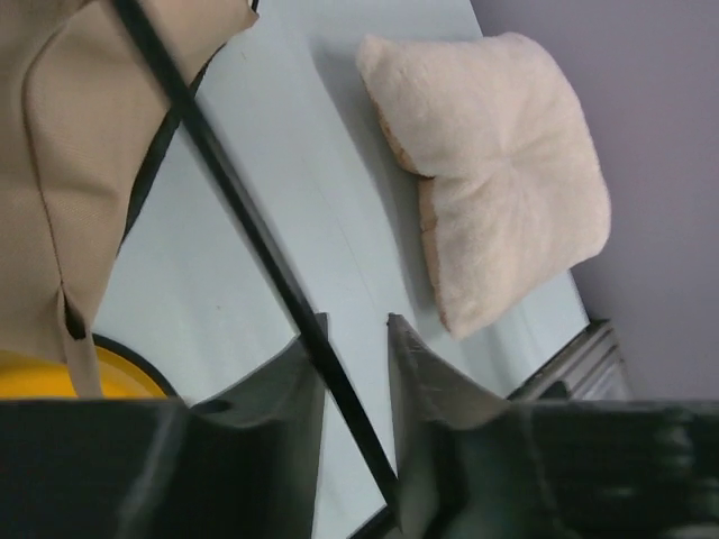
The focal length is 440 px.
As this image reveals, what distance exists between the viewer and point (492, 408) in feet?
0.240

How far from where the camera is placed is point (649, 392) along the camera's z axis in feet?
2.531

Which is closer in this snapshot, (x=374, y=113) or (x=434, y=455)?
(x=434, y=455)

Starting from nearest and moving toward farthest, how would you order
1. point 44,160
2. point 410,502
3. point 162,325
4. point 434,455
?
point 434,455, point 410,502, point 44,160, point 162,325

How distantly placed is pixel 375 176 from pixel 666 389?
643mm

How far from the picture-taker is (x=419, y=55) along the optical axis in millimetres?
465

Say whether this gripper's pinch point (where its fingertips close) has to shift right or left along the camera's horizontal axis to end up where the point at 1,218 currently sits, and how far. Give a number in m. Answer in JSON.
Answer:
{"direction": "left", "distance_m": 0.143}

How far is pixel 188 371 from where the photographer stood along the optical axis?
34.4 centimetres

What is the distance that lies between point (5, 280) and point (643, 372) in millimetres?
891

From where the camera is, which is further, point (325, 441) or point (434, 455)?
point (325, 441)

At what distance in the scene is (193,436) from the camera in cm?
4.1

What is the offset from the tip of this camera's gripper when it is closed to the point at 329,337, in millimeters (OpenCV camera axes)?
(-31, 45, 282)

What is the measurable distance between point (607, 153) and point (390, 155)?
0.408m

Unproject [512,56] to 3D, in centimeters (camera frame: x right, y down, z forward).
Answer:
(19.1, -27.6, 55.6)

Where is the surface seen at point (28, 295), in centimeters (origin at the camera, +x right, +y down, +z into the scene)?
(-13.6, 0.9, 17.6)

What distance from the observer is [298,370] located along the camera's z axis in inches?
3.83

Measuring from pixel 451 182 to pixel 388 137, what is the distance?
0.303ft

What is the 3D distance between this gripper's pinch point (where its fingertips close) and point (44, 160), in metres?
0.147

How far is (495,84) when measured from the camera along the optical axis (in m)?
0.522

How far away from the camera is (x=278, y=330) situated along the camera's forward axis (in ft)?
1.307

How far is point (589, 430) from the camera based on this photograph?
0.109 ft

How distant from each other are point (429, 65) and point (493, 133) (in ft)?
0.331

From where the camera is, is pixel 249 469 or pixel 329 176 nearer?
pixel 249 469

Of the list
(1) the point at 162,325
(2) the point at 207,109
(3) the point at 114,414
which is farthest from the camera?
(2) the point at 207,109

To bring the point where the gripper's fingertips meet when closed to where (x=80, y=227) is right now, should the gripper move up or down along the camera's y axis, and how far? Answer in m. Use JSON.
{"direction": "up", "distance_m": 0.037}

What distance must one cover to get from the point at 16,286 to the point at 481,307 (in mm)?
411

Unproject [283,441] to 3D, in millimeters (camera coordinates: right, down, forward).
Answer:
(-12, 26, 67)
